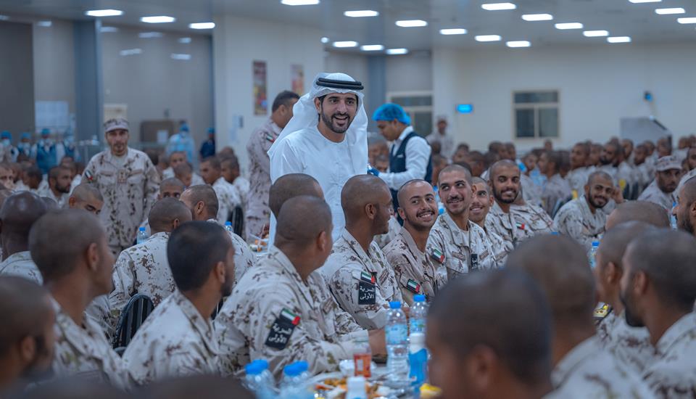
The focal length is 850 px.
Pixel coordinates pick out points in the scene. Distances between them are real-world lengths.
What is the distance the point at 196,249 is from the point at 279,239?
20.5 inches

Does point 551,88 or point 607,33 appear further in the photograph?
point 551,88

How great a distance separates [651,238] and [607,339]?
0.64m

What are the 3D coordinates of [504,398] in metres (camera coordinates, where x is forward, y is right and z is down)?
(1.85, 0.34, 0.43)

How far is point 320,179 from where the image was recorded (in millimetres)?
5352

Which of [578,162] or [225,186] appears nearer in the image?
[225,186]

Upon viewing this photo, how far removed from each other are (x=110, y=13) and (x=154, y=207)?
456 inches

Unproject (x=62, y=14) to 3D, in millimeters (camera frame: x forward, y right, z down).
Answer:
(15750, -5288, -3420)

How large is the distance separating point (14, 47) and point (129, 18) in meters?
2.21

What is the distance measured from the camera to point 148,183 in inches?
315

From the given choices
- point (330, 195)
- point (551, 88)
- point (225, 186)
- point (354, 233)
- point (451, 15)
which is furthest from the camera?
point (551, 88)

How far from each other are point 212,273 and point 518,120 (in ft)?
73.6

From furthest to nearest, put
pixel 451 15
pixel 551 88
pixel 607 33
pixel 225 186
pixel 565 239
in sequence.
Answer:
pixel 551 88 > pixel 607 33 > pixel 451 15 > pixel 225 186 > pixel 565 239

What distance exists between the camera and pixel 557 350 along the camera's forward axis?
2.40 meters

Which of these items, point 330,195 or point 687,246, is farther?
point 330,195

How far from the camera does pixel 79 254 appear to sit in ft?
9.73

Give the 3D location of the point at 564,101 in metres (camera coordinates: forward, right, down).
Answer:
(24.08, 6.13, -2.76)

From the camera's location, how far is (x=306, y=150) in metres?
5.35

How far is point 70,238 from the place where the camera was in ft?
9.71

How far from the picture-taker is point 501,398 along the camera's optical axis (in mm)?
1854

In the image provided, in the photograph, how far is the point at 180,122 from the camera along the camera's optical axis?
65.5 feet

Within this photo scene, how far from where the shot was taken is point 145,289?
4859 mm

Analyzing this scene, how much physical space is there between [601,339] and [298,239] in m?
1.30
